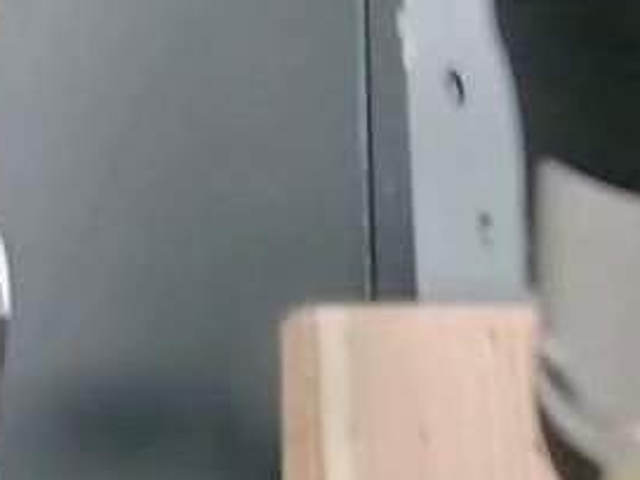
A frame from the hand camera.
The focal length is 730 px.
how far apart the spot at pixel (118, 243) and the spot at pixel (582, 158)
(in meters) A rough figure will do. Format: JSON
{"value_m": 0.29}
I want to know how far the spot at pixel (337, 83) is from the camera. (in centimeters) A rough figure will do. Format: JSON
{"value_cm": 26}
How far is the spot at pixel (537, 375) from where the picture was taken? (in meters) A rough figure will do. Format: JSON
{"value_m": 0.09}
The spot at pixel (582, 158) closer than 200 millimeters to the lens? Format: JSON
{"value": true}
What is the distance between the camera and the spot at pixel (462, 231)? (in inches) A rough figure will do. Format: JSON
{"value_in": 10}
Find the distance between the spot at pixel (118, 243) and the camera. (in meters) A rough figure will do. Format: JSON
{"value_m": 0.34}
